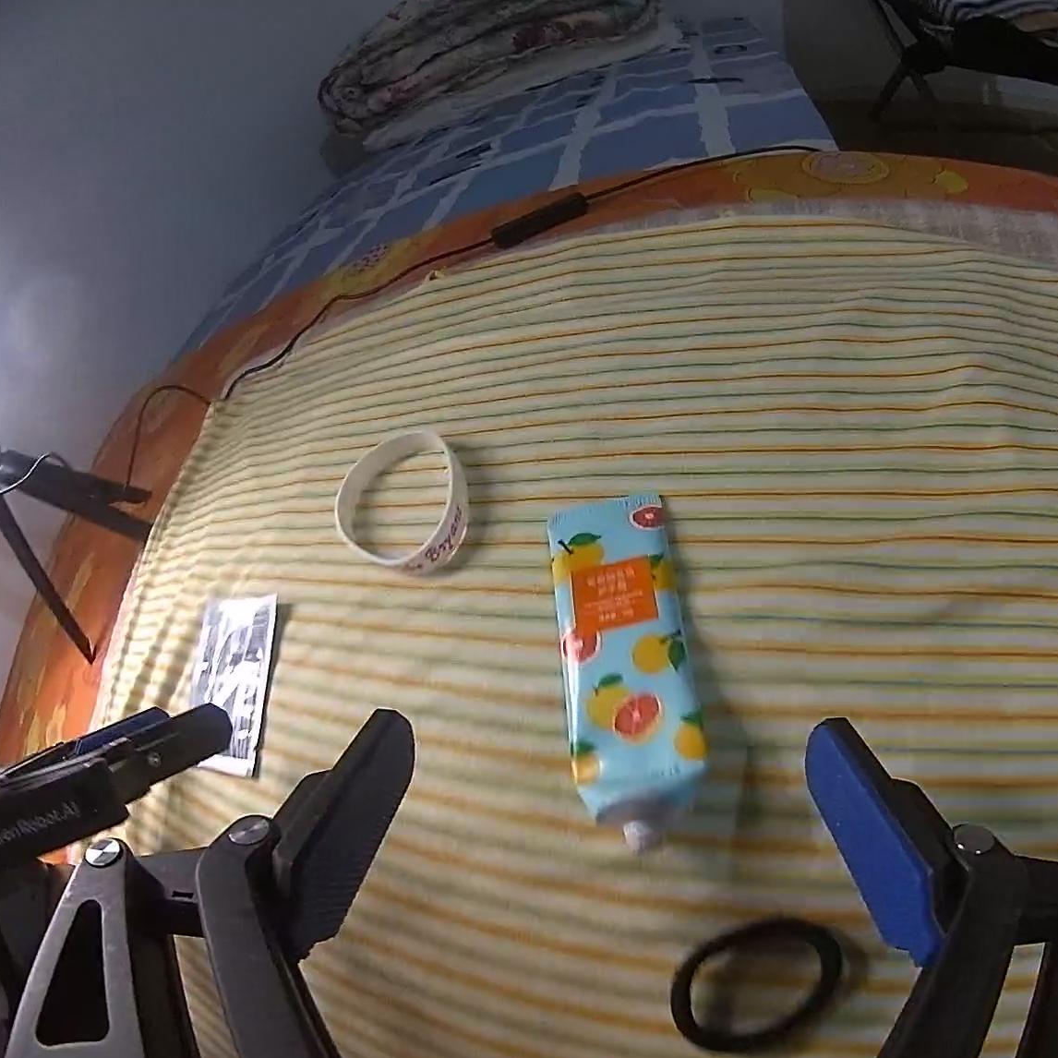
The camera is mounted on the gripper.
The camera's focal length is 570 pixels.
1. Looking at the light-blue fruit-print tube at pixel (625, 663), how wide is it (inches)?
around 1.3 in
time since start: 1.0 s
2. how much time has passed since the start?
1.0 s
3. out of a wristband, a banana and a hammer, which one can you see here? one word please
wristband
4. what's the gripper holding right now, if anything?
nothing, it's empty
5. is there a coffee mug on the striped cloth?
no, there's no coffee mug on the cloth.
